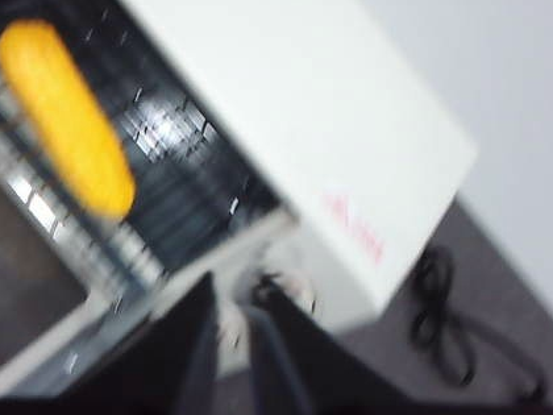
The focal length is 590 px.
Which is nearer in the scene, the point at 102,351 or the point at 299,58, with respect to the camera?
the point at 299,58

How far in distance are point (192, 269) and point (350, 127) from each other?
0.451 feet

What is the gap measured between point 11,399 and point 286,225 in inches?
10.53

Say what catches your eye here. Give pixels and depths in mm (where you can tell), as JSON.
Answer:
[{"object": "corn", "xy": [63, 117], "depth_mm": 352}, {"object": "cord", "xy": [437, 319]}]

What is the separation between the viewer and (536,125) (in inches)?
28.48

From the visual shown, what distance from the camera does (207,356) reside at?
0.115 metres

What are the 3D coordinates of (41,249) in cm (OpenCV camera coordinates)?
(-16.9, 3.0, 41.9)

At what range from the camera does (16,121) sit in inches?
15.78

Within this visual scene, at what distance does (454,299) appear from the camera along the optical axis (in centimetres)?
71.7

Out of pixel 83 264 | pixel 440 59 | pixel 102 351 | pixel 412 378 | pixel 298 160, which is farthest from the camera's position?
pixel 440 59

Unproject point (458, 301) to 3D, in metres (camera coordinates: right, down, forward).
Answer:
(0.213, 0.109, 0.722)

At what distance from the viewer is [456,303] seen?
2.348ft

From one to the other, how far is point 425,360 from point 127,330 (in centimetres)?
34.9

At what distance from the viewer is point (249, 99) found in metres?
0.317

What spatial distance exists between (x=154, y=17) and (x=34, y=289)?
215mm

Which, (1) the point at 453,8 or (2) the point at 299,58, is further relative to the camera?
(1) the point at 453,8

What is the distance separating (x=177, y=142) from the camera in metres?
0.535

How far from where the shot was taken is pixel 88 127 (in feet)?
1.165
